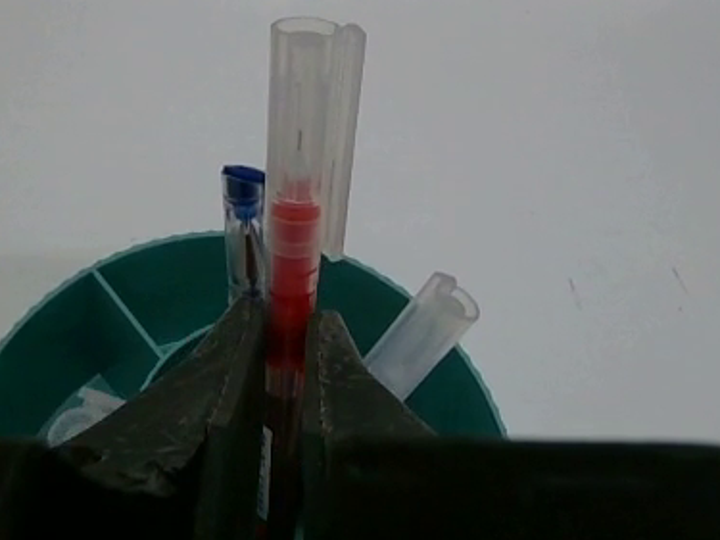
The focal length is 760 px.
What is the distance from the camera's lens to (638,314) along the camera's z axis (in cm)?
38.0

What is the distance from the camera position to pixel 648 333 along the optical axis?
376mm

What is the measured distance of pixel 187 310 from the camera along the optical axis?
0.840 feet

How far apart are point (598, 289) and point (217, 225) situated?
0.19 m

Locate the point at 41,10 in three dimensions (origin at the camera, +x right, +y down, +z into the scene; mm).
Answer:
(-174, -141, 395)

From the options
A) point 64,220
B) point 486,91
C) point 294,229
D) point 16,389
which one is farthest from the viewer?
point 486,91

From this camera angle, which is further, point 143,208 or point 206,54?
point 206,54

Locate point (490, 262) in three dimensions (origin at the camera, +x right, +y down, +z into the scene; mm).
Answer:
(64, -4, 376)

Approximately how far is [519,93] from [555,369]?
182 millimetres

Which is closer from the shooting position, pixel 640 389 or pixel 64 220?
pixel 64 220

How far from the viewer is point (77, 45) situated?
0.39 m

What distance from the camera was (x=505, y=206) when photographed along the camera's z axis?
0.40m

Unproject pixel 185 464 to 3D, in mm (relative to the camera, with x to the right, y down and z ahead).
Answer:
(-18, 20, 76)

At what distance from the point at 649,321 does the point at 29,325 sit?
293 mm

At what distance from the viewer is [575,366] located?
35.4cm

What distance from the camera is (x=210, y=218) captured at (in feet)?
1.14

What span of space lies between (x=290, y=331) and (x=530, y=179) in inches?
12.02

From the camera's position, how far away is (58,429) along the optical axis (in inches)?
9.42

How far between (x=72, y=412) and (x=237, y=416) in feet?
0.55

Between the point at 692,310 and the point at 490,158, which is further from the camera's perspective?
the point at 490,158

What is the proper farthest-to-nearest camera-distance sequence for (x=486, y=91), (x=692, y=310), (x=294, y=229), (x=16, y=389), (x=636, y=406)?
(x=486, y=91) > (x=692, y=310) > (x=636, y=406) > (x=16, y=389) > (x=294, y=229)

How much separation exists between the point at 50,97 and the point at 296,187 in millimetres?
289

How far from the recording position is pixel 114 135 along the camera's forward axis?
1.184 ft
